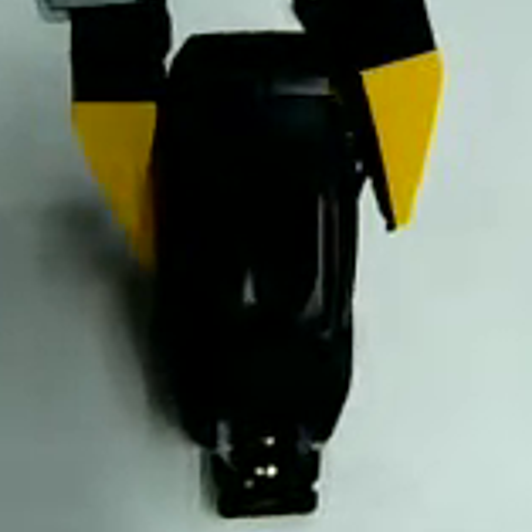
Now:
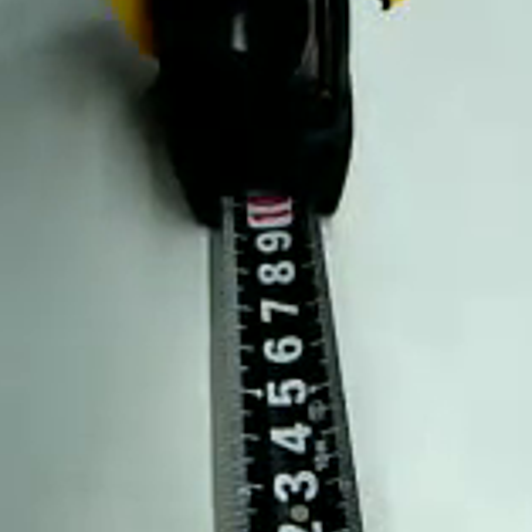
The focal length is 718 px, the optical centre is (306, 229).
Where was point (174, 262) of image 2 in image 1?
[169, 467]
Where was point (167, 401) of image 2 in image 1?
out of view
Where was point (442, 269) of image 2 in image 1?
[430, 484]
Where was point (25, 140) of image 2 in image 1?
[20, 320]
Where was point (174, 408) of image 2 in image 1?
out of view
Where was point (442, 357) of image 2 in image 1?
out of view
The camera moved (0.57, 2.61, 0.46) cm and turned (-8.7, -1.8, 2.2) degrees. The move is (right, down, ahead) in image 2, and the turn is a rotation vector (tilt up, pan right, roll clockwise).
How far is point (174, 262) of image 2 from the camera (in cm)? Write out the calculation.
Same point in image 1: (169, 467)
Lens distortion: too large to triangulate
Estimated depth ≈ 17.4 cm
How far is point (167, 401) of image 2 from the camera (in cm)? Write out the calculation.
Same point in image 1: out of view, so can't triangulate
Estimated depth ≈ 15.0 cm
